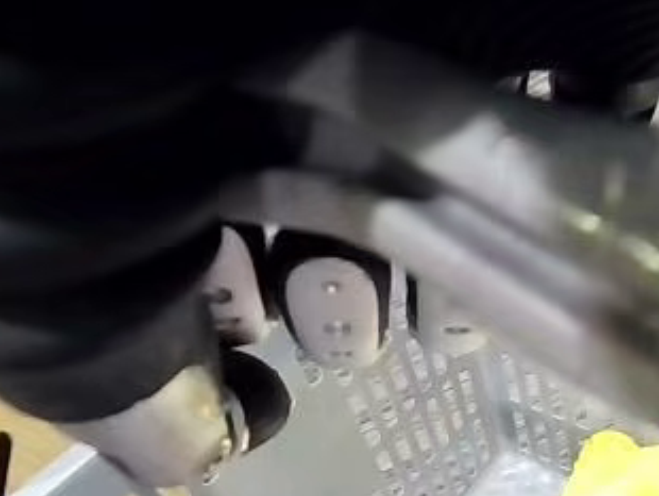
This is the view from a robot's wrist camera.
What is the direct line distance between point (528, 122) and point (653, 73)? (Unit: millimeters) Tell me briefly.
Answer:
roughly 27 mm
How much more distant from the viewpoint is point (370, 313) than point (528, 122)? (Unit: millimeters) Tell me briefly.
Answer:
28 mm more distance.
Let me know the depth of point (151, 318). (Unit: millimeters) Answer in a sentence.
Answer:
The camera is 73 mm from point (151, 318).
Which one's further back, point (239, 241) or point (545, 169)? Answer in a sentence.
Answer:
It's point (239, 241).
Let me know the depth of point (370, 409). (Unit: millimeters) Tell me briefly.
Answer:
278 mm from the camera.
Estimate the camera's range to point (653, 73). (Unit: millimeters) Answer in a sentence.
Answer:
It's roughly 85 mm from the lens.
